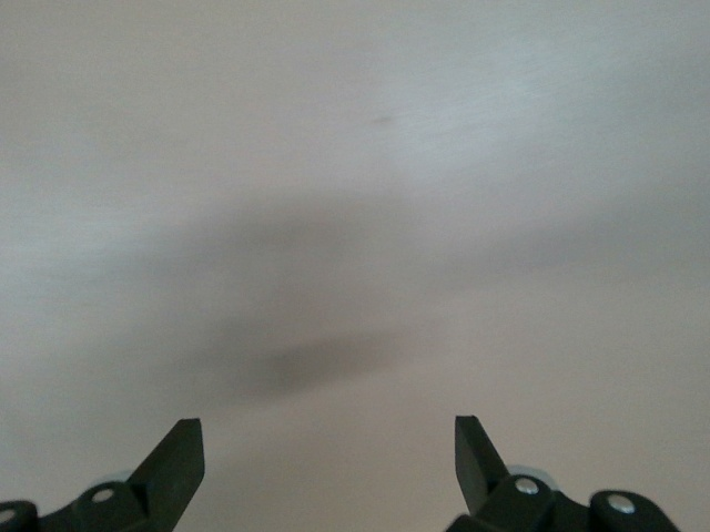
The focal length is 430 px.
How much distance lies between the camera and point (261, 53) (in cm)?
26.8

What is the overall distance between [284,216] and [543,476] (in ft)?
0.92

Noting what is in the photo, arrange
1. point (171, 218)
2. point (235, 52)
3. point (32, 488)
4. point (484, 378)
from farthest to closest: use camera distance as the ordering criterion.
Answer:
point (32, 488) > point (484, 378) > point (171, 218) > point (235, 52)

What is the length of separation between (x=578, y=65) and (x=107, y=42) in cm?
29.7

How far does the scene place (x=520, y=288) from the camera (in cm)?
30.1

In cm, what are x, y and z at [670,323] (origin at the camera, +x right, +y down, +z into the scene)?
(22.5, 4.0, 30.5)

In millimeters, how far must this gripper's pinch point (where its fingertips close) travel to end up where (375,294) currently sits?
147

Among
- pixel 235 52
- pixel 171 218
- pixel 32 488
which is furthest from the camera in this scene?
pixel 32 488

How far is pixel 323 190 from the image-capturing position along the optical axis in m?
0.29

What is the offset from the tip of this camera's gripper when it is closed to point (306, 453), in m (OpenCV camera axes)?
(-0.029, 0.085, 0.169)

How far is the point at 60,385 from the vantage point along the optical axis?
320 millimetres

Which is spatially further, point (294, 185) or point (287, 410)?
point (287, 410)

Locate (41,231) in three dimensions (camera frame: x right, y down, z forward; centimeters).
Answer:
(-21.9, -2.5, 29.4)

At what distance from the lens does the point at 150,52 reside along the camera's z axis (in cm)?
26.9

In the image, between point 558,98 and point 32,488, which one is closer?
point 558,98

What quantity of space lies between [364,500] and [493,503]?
0.913 ft

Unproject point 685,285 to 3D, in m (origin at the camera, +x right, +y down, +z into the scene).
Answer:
(0.230, 0.012, 0.299)

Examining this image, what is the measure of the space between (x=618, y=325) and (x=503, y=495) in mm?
256

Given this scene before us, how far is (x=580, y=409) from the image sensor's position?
0.32 meters

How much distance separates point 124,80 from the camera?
0.27 m

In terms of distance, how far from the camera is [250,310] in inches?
12.06

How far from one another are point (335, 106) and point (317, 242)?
89 mm

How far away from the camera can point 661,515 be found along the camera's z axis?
92 mm

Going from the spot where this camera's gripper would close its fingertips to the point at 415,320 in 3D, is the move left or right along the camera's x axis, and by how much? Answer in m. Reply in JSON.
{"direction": "right", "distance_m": 0.052}

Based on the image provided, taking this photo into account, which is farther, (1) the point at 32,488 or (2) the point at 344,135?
(1) the point at 32,488

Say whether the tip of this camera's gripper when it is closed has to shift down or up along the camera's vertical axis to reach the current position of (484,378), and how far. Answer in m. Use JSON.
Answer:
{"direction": "down", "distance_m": 0.022}

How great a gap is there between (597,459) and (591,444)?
0.01m
